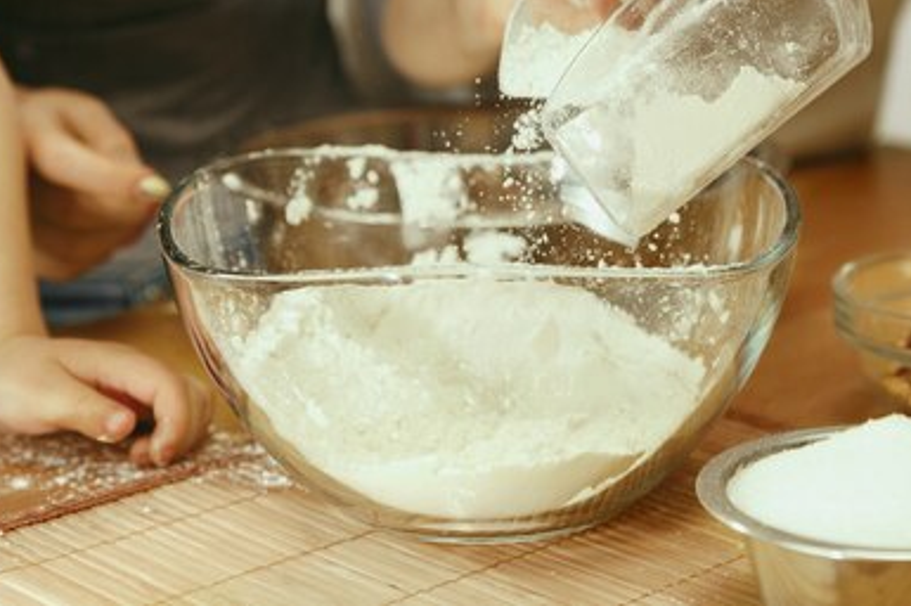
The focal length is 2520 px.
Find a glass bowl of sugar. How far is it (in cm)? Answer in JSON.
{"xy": [472, 327], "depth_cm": 90.4}
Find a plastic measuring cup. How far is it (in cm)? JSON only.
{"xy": [706, 62], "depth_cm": 88.4}
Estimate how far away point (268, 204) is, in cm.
103.6
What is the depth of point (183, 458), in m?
0.97
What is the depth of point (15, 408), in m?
0.99
